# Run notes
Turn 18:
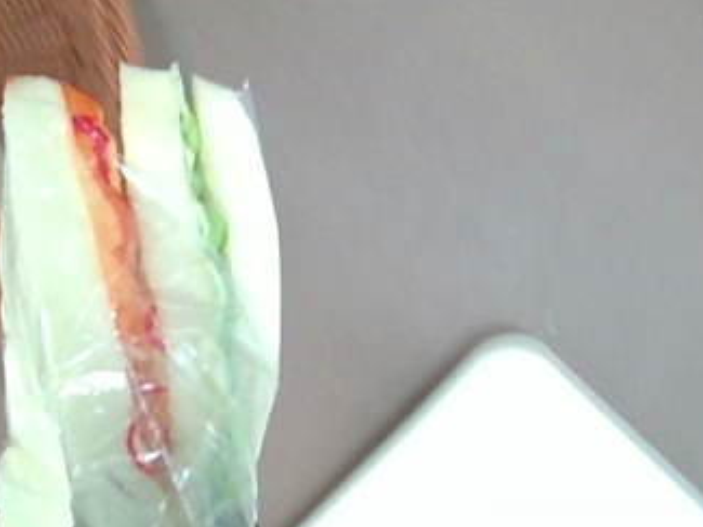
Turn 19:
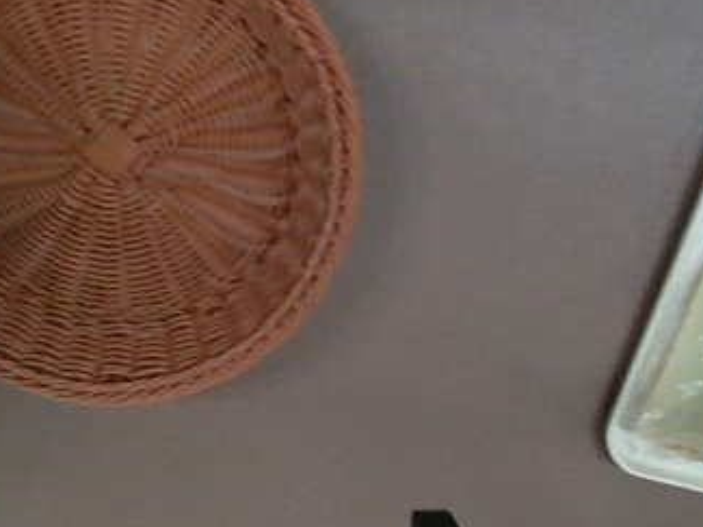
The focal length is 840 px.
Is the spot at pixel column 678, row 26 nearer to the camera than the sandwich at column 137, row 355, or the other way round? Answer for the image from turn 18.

sandwich at column 137, row 355

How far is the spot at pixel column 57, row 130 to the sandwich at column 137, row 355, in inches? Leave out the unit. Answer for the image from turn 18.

1.7

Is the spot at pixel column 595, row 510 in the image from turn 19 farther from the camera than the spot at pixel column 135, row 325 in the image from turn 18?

Yes

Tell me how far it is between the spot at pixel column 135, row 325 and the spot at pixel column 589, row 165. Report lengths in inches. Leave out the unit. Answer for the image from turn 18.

16.6

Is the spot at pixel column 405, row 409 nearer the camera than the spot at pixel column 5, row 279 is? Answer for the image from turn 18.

No

